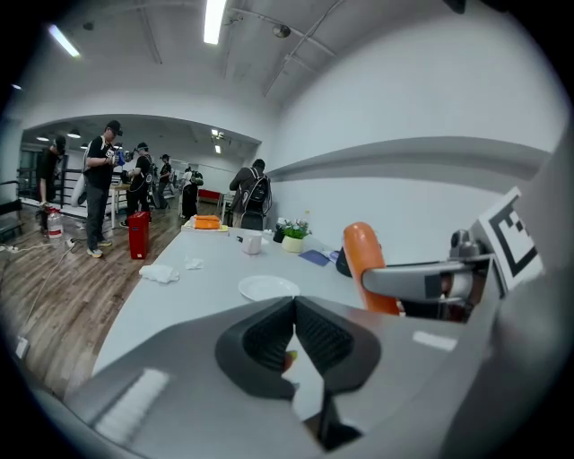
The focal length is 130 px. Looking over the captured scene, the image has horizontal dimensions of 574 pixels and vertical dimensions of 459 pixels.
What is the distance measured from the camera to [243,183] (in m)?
1.514

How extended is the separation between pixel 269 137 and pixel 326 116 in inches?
68.52

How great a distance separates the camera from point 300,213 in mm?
1471

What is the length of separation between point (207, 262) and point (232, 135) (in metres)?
2.790

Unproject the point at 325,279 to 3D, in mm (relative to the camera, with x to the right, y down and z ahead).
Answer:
(143, 196, 503)

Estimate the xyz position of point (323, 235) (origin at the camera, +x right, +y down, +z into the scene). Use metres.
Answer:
(0.293, 0.051, 1.119)

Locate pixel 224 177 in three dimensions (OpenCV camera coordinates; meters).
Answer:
(-2.290, -1.846, 4.415)

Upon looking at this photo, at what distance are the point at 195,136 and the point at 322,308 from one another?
5.660m

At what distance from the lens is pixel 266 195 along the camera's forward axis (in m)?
1.647

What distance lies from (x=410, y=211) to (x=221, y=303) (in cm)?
88.2

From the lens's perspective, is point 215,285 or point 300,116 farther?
point 300,116

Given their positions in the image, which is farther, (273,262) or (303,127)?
(303,127)

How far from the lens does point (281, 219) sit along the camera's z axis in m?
0.814

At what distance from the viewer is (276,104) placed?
2188mm

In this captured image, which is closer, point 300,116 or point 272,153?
point 300,116

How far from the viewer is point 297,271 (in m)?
0.518

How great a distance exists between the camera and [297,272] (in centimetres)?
51.4

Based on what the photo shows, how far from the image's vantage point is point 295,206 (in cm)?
156.2

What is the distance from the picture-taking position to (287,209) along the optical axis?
173.7 cm

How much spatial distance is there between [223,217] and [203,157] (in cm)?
237.9

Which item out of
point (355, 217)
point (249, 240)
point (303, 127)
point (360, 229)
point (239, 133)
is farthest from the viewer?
point (239, 133)

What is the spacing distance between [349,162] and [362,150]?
20.6 cm

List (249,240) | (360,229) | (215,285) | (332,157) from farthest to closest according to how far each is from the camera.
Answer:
(332,157) → (249,240) → (215,285) → (360,229)
